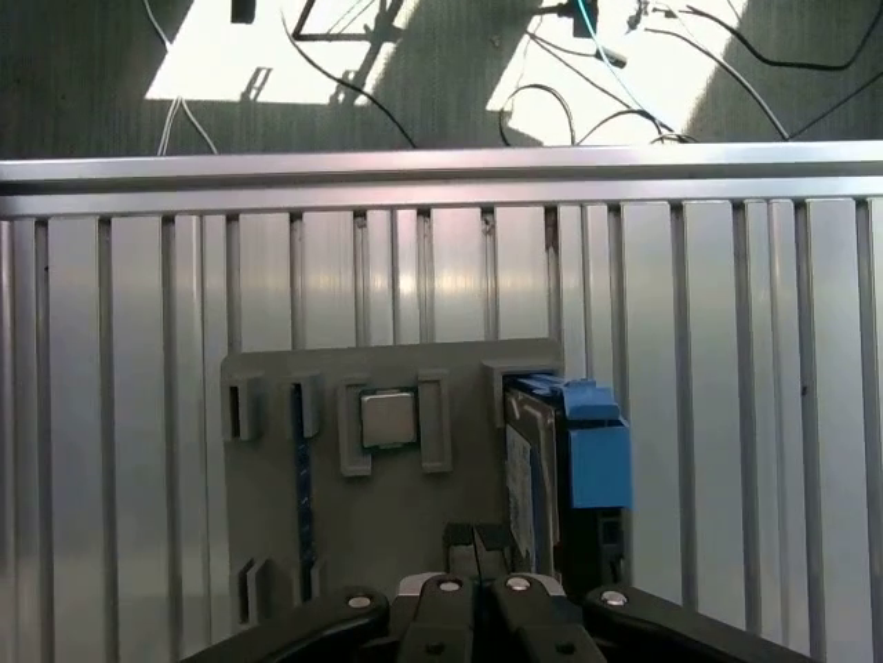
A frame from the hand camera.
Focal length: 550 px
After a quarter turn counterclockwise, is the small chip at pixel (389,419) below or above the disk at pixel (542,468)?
Below
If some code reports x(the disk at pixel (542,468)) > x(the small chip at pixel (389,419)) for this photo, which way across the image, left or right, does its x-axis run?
Right
